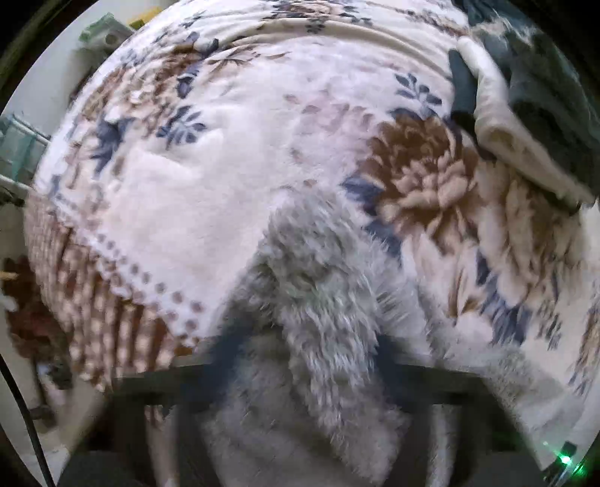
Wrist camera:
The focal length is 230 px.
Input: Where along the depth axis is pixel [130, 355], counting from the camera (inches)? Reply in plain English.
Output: Pixel [130, 355] has a depth from the camera of 7.8 inches.
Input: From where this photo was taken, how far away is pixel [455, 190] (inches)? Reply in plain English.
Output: The range from the camera to pixel [455, 190] is 8.3 inches.
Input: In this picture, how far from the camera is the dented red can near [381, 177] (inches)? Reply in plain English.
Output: There isn't a dented red can in this view.
